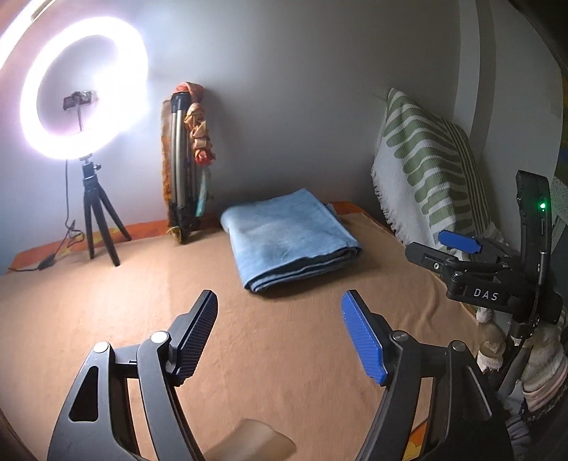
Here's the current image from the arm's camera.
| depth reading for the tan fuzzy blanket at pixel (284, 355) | 24.9 cm |
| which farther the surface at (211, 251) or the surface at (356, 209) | the surface at (356, 209) |
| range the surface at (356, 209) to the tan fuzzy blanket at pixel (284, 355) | 49.4 cm |
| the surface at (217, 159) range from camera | 45.7 cm |
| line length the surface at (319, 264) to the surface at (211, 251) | 20.6 cm |
